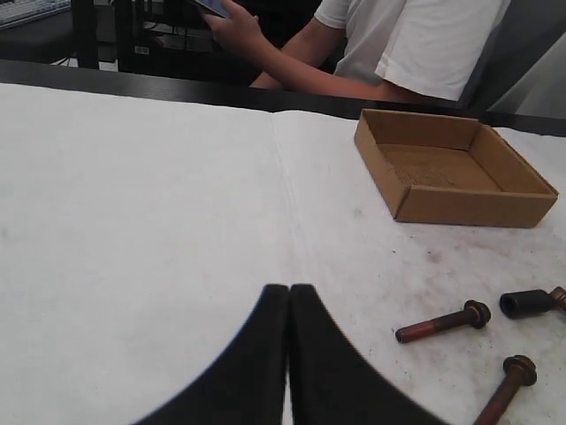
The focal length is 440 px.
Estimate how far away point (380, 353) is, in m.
0.285
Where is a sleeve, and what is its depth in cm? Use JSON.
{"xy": [439, 35], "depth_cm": 60.9}
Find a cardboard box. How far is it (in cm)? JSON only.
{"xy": [443, 170], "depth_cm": 50.4}
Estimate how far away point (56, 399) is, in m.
0.225
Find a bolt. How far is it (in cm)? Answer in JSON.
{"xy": [476, 314], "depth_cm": 31.3}
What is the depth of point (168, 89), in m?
0.544
